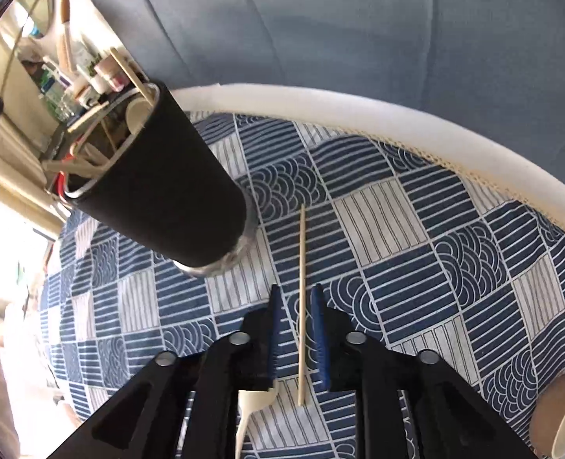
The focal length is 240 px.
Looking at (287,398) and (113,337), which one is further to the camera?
(113,337)

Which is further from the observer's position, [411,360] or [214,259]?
[214,259]

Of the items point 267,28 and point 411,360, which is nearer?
point 411,360

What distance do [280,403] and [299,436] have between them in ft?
0.128

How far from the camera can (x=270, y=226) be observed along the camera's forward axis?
9.68 inches

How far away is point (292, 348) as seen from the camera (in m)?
0.194

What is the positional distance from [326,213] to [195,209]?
12.6cm

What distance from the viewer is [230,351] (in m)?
0.071

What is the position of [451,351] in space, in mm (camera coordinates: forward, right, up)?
(154, 148, -107)

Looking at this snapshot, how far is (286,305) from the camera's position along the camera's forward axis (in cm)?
21.1

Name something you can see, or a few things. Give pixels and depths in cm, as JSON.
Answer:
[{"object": "white plastic fork", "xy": [250, 407], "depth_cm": 17.5}]

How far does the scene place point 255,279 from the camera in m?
0.227

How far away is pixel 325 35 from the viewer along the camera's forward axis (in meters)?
0.209

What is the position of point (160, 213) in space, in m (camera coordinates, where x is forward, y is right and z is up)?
(0.149, -0.082, 0.011)

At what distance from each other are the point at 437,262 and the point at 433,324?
57mm

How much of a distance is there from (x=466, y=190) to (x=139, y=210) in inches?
11.70

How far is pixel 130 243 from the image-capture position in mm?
291

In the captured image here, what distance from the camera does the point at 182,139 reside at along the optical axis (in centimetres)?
13.8
